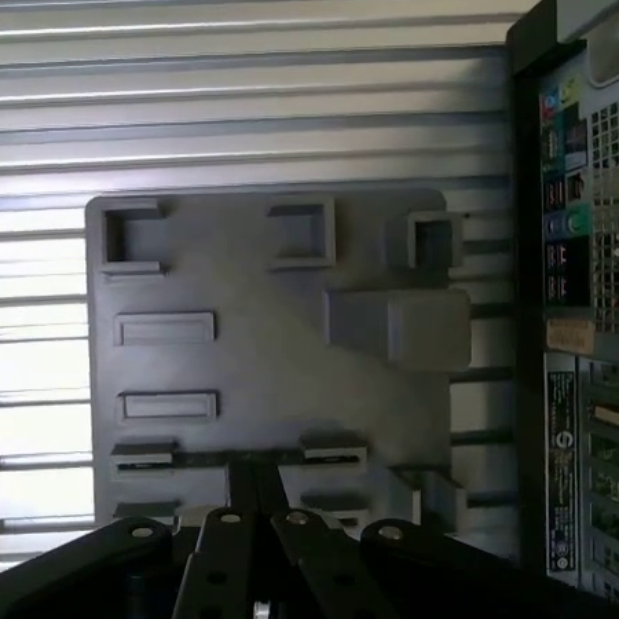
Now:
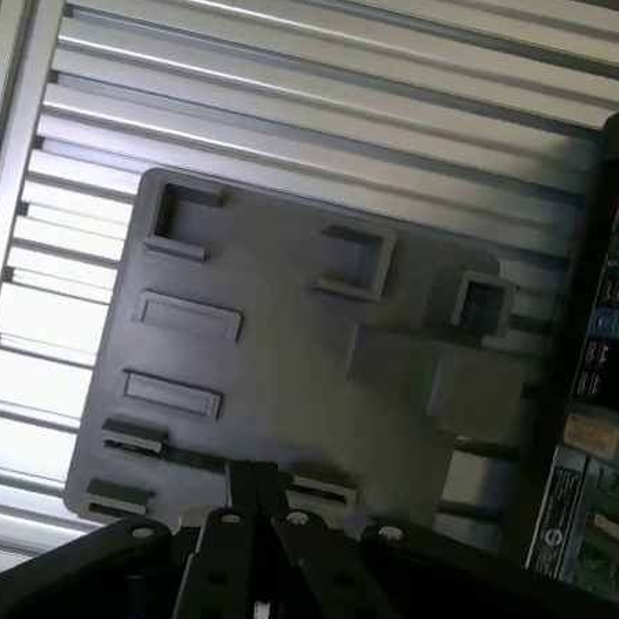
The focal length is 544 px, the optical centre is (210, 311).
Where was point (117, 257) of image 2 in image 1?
[84, 291]
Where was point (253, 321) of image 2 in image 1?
[226, 316]
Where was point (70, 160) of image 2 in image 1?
[15, 212]
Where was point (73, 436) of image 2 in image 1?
[90, 469]
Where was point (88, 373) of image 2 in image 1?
[87, 406]
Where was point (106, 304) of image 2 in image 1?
[85, 338]
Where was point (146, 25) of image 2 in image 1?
[50, 66]
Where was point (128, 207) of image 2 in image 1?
[81, 241]
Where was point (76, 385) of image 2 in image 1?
[79, 421]
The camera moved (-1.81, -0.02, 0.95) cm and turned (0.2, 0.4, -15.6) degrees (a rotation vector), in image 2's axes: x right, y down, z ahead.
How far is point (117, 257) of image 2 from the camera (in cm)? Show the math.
Same point in image 1: (84, 291)
Lens distortion: small
Corrected for the turn = (84, 291) rotated by (-0.2, -0.4, 15.6) degrees = (90, 259)
Disparity in x = 90 - 117 = -27 px
Pixels from centre = 90 - 210 = -120 px
Depth = (focal length × move right - pixels from centre × move ahead) / disparity = (544 × (-1.81) - (-120) × 0.95) / (-27) = (-984.64 - (-114)) / (-27) = -870.64 / (-27) = 32.2 cm
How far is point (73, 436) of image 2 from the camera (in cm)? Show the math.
Same point in image 1: (90, 469)
Lens distortion: small
Corrected for the turn = (90, 469) rotated by (-0.2, -0.4, 15.6) degrees = (47, 433)
Disparity in x = 47 - 73 = -26 px
Pixels from centre = 47 - 210 = -163 px
Depth = (focal length × move right - pixels from centre × move ahead) / disparity = (544 × (-1.81) - (-163) × 0.95) / (-26) = (-984.64 - (-154.85)) / (-26) = -829.79 / (-26) = 31.9 cm
